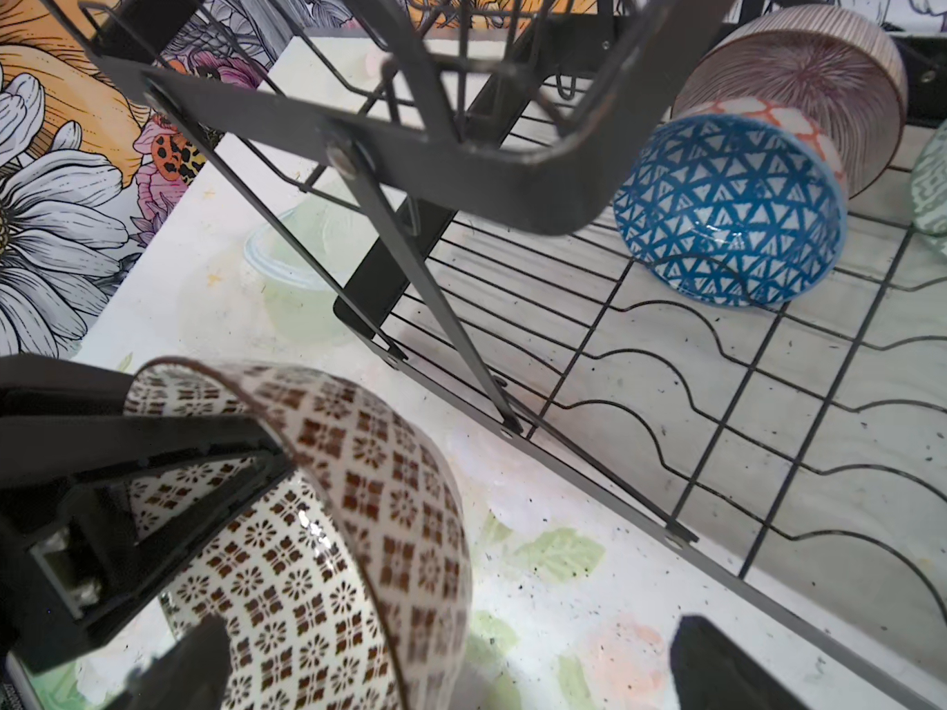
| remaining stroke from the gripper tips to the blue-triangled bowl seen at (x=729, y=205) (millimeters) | 235 |
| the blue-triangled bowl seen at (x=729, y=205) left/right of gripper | right |
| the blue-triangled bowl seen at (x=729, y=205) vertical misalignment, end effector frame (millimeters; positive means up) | 48 |
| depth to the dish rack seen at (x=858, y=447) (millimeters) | 244 |
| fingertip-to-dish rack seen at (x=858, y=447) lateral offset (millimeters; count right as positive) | 217 |
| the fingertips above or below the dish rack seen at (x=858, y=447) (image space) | below |
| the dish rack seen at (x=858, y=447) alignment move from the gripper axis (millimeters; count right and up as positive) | [217, -52] |
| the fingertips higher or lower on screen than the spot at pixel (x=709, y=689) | higher |
